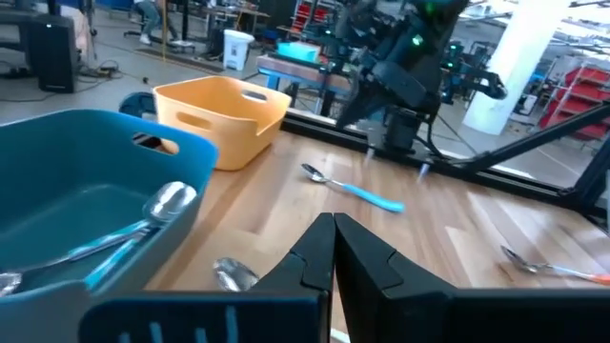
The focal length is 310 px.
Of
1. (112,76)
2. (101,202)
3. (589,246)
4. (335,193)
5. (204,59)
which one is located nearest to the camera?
(101,202)

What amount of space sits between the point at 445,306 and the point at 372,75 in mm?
363

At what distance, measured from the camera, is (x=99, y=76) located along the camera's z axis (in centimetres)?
325.1

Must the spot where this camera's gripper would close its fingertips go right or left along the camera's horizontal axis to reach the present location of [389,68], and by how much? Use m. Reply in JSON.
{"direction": "right", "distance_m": 0.072}

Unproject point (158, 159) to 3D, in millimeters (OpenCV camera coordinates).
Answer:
(-143, -14, 296)

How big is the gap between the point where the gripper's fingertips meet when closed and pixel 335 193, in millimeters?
318

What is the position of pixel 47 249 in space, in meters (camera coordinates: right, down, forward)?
(-0.191, 0.055, 0.225)

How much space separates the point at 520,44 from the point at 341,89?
396.0cm

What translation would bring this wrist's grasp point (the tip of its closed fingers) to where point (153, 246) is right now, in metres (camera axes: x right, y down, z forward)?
(-0.112, 0.029, 0.095)

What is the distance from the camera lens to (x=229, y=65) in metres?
5.014

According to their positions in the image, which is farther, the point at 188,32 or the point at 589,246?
the point at 188,32

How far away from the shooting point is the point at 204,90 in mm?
501

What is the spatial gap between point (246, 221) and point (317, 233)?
248 millimetres

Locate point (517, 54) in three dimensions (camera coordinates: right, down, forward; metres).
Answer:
(2.879, -1.641, 4.189)

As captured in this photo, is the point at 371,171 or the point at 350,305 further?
the point at 371,171

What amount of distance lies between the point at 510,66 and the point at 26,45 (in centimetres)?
549.3

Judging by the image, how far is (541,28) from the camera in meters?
3.984

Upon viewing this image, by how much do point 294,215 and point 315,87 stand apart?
133.6cm

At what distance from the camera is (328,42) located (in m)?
1.662

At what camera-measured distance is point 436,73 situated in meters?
0.515

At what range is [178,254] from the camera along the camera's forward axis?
0.851 ft

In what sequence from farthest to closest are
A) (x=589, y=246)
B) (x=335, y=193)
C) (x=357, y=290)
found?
(x=589, y=246) > (x=335, y=193) > (x=357, y=290)

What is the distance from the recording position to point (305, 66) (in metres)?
1.581

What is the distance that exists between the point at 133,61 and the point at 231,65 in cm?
146.9

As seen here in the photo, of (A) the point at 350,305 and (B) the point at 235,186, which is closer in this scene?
(A) the point at 350,305

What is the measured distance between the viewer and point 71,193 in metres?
0.280

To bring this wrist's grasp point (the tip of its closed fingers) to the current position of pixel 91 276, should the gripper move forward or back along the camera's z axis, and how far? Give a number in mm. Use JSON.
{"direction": "forward", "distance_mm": 92}
